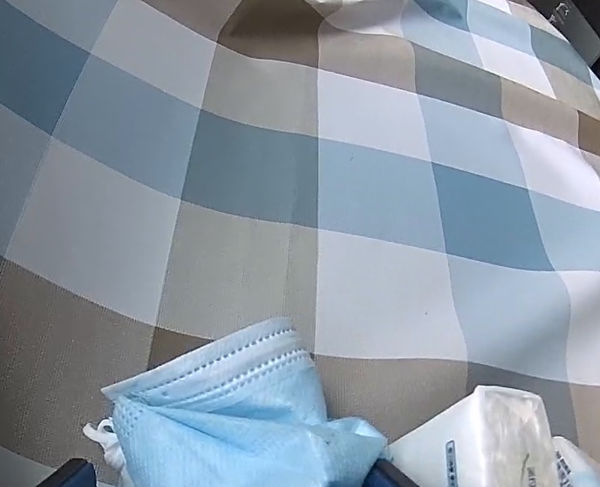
the surface at (582, 158) depth from viewpoint	33.3 cm.
measured depth of the surface at (527, 425)	12.7 cm.
depth at the surface at (442, 5)	41.4 cm.
camera depth of the surface at (310, 413)	13.5 cm.
sensor-to-surface at (86, 429) distance	15.8 cm.
measured depth of the surface at (534, 261)	26.5 cm.
camera-to-surface at (211, 74) distance	28.8 cm.
